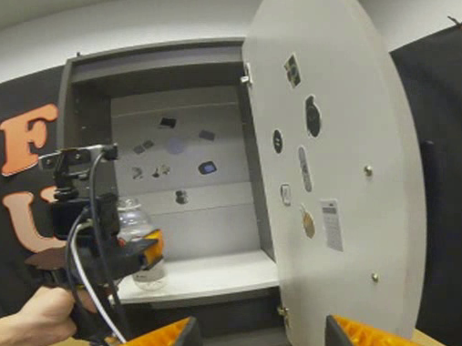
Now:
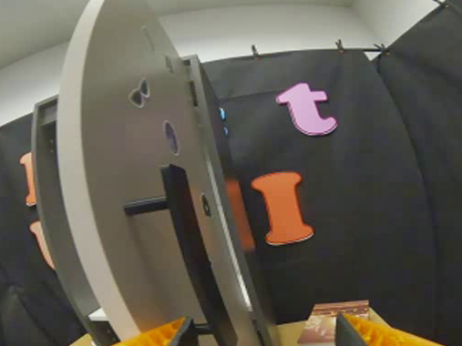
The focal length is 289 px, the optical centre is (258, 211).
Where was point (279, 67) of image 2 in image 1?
hidden
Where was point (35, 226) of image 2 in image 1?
[11, 199]
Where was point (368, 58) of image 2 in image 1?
hidden
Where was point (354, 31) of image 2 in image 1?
hidden
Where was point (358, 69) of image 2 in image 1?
hidden
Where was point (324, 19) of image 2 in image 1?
hidden
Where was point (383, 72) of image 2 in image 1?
hidden
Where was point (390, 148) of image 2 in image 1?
hidden
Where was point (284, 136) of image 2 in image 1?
hidden
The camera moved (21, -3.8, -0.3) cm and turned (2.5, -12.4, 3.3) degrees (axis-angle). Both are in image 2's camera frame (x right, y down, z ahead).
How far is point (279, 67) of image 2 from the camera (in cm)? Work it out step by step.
In image 1: hidden, so can't triangulate
Estimated depth ≈ 104.0 cm
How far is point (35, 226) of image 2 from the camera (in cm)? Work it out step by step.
In image 1: (11, 199)
Lens distortion: too large to triangulate
Estimated depth ≈ 98.1 cm
